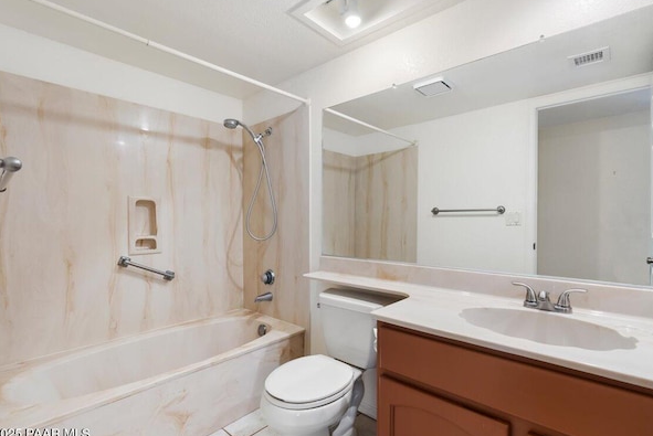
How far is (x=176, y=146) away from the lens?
227 centimetres

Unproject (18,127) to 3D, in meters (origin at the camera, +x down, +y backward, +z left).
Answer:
(-0.50, -1.70, 1.69)

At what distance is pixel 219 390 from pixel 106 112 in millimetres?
1865

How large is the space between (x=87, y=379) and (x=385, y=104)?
2370 mm

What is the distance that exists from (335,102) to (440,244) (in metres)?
1.12

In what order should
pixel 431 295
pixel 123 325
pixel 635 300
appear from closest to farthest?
1. pixel 635 300
2. pixel 431 295
3. pixel 123 325

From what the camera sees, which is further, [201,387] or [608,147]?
[201,387]

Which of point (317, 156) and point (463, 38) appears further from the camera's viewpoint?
point (317, 156)

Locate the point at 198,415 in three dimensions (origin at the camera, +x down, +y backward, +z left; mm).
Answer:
(1076, -1648, 694)

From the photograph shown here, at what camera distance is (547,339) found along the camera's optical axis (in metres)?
1.03

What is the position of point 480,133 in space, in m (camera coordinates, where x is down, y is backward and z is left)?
(-0.41, -1.43, -0.74)

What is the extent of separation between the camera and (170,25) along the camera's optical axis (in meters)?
1.67

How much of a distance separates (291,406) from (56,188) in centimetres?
181

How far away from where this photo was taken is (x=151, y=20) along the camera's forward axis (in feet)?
5.31

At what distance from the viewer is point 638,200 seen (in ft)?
3.48

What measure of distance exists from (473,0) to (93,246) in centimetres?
251

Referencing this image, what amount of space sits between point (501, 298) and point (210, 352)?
2.03m

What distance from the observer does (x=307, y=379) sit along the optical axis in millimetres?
1394

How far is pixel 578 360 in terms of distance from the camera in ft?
2.37

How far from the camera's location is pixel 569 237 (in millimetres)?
1189

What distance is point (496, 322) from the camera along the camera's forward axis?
1.15 m

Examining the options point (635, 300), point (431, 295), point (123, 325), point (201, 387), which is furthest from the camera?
point (123, 325)

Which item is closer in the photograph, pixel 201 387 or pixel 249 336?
pixel 201 387
